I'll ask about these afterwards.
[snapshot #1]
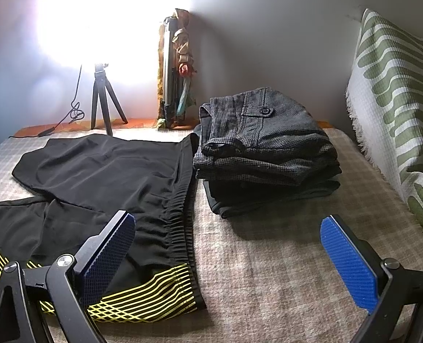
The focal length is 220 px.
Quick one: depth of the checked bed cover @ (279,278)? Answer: About 311 mm
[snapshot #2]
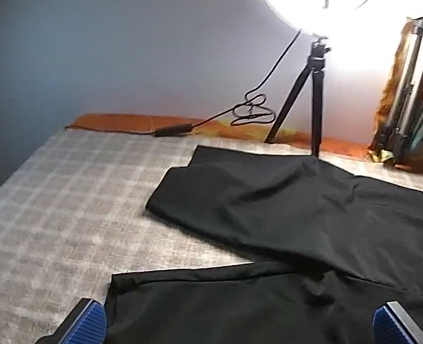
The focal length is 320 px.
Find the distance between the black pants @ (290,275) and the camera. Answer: About 321 mm
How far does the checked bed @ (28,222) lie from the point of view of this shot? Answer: About 377 mm
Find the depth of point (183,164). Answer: About 501 mm
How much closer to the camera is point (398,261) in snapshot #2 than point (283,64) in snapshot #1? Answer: 237 mm
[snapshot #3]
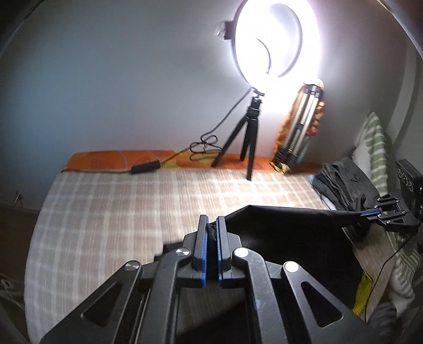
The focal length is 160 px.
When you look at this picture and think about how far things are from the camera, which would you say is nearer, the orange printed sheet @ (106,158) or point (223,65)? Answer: Point (223,65)
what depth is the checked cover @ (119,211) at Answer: About 257 mm
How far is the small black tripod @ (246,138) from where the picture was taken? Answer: About 408 mm
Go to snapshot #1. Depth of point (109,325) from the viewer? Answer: About 239 mm
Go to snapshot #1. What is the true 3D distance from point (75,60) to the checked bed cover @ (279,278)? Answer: About 751 mm
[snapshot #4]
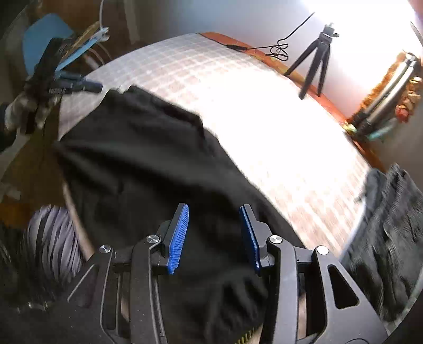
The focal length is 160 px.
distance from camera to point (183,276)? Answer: About 170 mm
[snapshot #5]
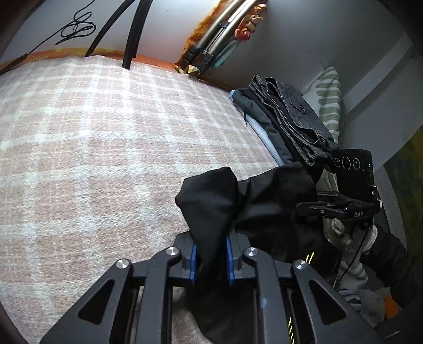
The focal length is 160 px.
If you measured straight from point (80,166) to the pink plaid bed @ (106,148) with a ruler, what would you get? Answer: About 29 mm
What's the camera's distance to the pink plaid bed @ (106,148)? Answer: About 117 mm
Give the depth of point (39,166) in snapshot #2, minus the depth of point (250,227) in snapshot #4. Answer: 404 mm
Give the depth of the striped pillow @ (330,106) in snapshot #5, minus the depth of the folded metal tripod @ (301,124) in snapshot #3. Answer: 109 mm
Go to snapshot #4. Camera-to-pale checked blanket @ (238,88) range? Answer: About 355 mm
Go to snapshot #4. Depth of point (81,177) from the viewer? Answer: About 217 mm
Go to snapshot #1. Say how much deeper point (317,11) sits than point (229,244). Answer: About 105 mm
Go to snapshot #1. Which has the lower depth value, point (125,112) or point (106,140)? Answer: Point (106,140)
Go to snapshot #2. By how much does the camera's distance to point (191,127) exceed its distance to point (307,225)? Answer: About 204 mm
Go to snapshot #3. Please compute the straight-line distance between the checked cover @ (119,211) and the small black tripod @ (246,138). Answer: About 343 mm
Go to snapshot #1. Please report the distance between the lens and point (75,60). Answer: About 529 mm
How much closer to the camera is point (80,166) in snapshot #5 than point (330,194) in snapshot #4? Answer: 150 mm
